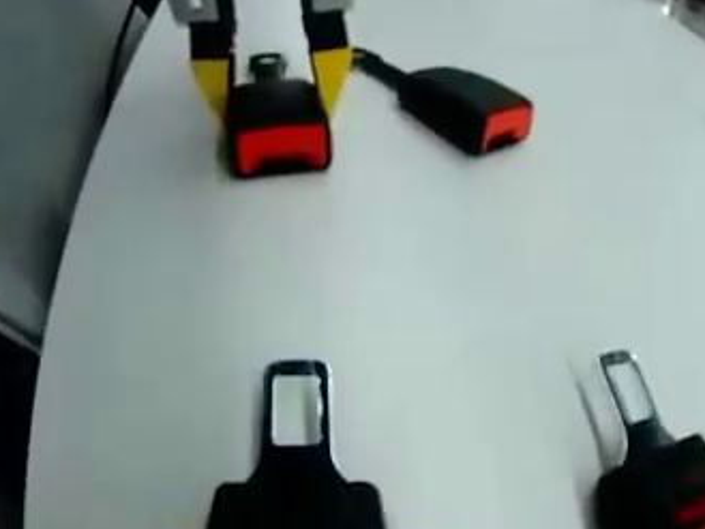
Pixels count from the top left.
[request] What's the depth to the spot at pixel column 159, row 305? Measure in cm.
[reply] About 17.3 centimetres.
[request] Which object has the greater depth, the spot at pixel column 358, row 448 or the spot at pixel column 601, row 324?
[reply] The spot at pixel column 601, row 324.
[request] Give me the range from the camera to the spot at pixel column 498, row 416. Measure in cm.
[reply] About 15.0 centimetres.
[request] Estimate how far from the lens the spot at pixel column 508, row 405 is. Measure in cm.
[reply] About 15.3 centimetres.
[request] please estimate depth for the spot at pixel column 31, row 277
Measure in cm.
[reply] About 17.9 centimetres.
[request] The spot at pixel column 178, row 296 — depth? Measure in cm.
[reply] About 17.7 centimetres.
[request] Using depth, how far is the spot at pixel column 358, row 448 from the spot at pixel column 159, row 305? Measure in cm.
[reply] About 9.9 centimetres.
